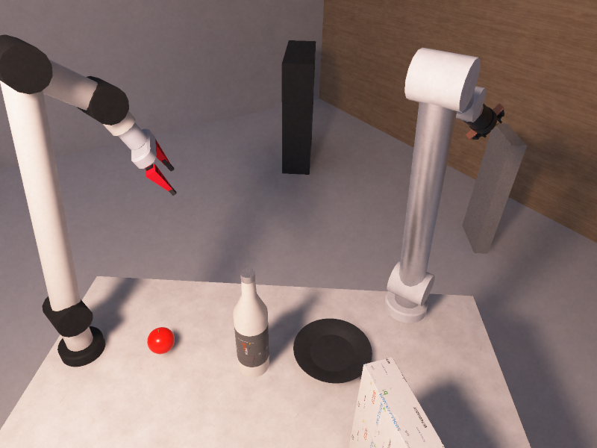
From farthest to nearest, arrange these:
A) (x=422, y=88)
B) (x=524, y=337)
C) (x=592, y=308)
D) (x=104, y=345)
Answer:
1. (x=592, y=308)
2. (x=524, y=337)
3. (x=104, y=345)
4. (x=422, y=88)

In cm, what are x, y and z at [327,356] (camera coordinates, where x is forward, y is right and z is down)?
(107.0, 7.3, 33.0)

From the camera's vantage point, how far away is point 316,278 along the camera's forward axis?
2.381 m

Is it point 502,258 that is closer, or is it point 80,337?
point 80,337

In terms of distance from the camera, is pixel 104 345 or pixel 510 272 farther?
pixel 510 272

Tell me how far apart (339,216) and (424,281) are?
5.854 ft

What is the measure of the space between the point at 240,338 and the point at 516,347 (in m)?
1.617

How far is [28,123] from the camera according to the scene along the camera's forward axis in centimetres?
74.3

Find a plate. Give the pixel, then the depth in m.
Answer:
(332, 350), 1.085 m

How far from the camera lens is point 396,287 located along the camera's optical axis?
1135 millimetres

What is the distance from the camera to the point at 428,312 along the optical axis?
1.201 meters

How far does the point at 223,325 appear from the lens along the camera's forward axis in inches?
45.16

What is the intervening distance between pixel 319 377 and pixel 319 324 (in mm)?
161

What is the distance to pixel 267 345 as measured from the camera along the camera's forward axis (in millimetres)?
993

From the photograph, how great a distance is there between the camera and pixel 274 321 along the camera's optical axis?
1.163 meters

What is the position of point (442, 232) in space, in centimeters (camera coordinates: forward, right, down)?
(275.2, 92.4, 5.5)

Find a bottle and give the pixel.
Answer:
(251, 328)

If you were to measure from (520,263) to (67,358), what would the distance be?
2.388 m

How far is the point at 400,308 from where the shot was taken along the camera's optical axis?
1.163m
